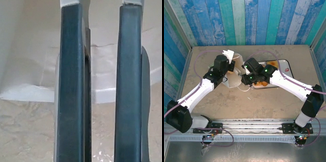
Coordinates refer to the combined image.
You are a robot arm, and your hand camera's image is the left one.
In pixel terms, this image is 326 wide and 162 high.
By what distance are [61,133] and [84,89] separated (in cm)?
1.5

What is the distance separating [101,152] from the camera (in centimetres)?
29.2

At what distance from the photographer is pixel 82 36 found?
87 millimetres

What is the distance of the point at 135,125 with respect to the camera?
0.257ft

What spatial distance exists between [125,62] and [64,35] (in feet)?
0.070

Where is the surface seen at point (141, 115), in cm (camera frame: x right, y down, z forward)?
(1.8, 1.1, 7.9)

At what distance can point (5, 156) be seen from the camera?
1.127ft

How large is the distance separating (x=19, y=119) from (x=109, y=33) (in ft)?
0.508

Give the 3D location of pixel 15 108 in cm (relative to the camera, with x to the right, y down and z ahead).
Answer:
(-8.3, 3.5, 34.3)

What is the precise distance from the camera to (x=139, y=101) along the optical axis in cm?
8.0

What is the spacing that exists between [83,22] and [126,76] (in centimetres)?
2.3

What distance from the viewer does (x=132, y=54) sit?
8.4 centimetres

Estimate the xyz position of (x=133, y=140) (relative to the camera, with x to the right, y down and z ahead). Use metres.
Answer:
(0.015, 0.017, 0.077)

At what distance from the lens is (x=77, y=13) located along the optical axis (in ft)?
0.289

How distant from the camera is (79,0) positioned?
0.089 meters

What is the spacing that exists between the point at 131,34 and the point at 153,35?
0.200m

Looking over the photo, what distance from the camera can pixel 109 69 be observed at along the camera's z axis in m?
0.292

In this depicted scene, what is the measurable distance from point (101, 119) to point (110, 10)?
0.122 metres
